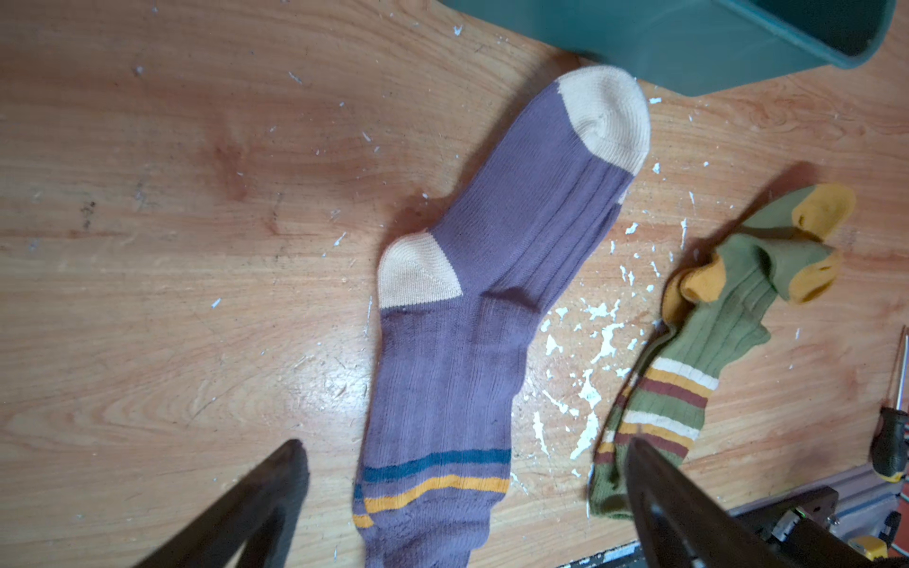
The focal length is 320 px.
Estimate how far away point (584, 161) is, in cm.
20.2
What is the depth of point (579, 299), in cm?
23.2
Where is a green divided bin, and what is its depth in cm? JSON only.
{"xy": [699, 46], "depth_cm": 16.1}
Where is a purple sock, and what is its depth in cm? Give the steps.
Position in the image: (475, 277)
Edges: (378, 270), (533, 335)
Span in pixels = sqrt((533 - 378)**2 + (335 - 270)**2) = 168 px
Real span ~ 9.7 cm
Distance = focal length * real span / span in pixels = 320 * 9.7 / 168 = 18.5 cm
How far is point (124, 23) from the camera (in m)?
0.133
